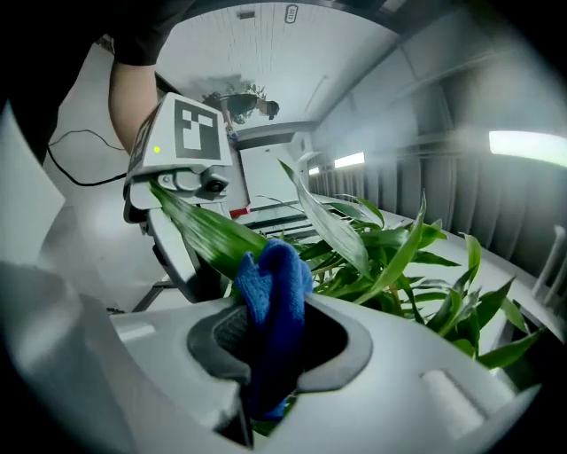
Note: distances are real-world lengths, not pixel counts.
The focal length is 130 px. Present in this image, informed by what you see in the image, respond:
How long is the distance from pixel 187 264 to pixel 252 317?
7.0 cm

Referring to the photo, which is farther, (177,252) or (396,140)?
(396,140)

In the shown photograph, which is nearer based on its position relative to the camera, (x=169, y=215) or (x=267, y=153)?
(x=169, y=215)

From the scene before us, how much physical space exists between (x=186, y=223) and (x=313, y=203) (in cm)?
12.4

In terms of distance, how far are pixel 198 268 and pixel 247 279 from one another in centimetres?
5.6

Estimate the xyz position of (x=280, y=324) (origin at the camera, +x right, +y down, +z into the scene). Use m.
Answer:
(-0.003, 0.063, 0.074)

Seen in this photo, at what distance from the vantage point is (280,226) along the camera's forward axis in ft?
8.197

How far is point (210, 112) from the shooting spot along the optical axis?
0.311ft

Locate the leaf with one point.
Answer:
(207, 232)

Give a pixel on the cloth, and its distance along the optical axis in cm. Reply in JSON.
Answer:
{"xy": [274, 285], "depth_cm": 8.7}

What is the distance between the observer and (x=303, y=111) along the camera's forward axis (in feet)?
9.728

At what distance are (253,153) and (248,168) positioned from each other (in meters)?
0.697

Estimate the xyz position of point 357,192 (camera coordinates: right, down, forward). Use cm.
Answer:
(177.4, -80.5, 297.8)

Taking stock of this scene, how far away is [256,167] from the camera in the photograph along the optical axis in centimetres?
534.9

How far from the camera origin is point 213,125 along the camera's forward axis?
0.101 m

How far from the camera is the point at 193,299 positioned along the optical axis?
9.4 centimetres

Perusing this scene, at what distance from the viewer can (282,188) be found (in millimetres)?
5439

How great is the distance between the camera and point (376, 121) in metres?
1.729

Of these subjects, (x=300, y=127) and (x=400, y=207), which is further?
(x=300, y=127)
